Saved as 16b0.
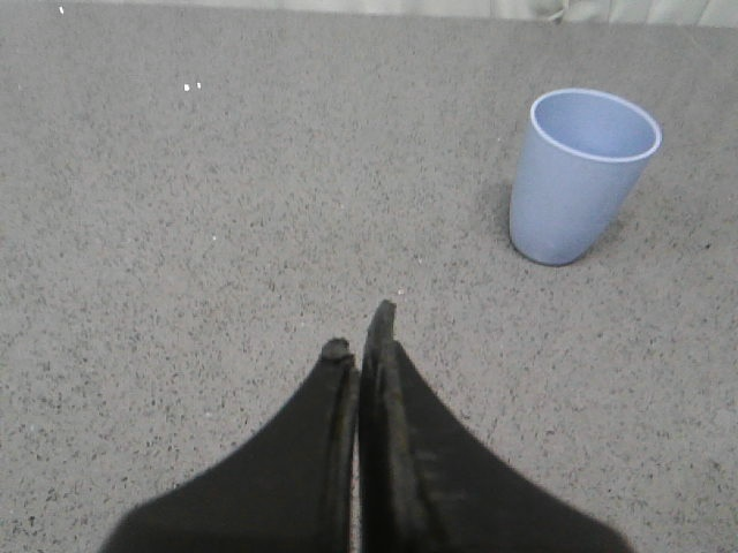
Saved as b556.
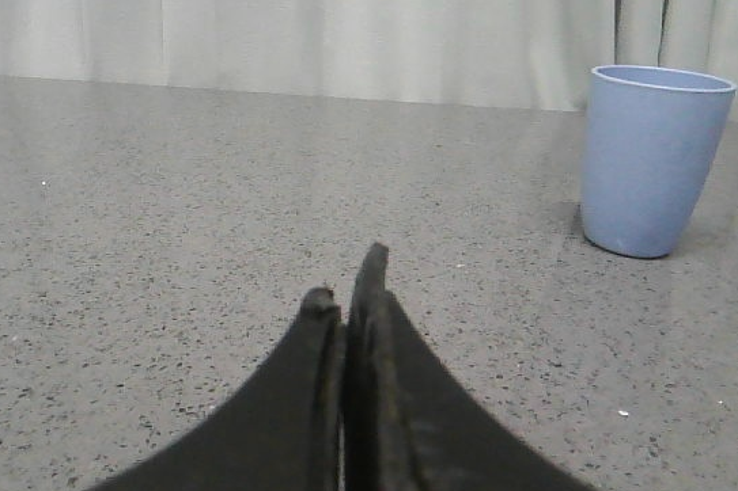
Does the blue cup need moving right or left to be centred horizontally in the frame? Left.
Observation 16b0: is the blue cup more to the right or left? Right.
